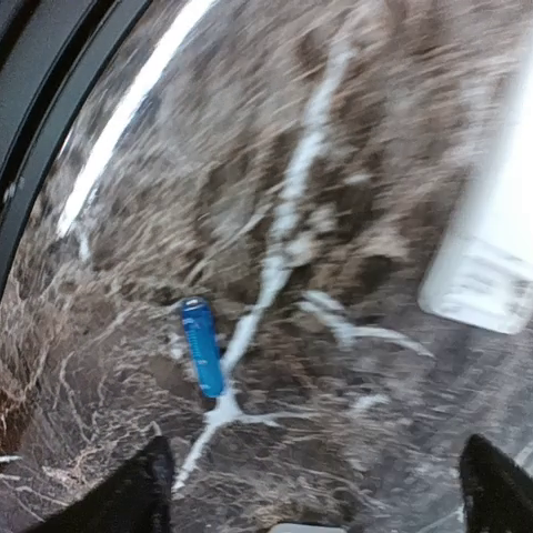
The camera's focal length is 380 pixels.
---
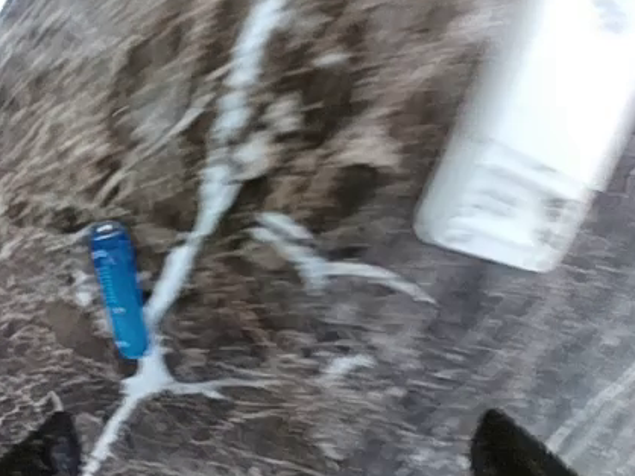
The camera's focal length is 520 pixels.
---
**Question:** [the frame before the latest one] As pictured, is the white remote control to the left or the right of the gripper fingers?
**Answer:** Right

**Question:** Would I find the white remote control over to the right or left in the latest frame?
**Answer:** Right

